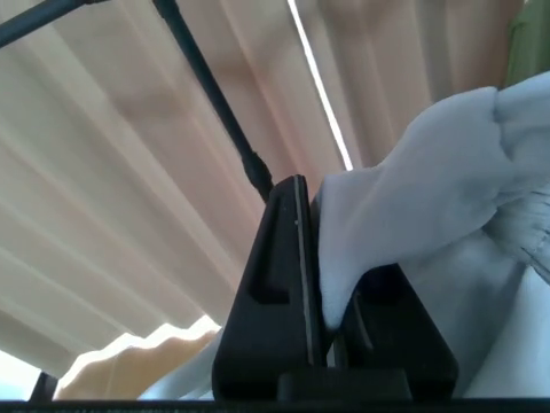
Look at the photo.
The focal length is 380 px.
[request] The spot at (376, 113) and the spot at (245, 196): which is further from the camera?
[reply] the spot at (245, 196)
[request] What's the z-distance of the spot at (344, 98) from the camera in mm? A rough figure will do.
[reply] 767 millimeters
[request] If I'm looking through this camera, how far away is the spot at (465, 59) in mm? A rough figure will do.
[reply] 725 millimeters
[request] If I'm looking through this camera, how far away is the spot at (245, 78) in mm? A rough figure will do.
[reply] 742 millimeters
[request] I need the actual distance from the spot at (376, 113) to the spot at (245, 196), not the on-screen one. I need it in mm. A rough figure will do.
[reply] 380 millimeters
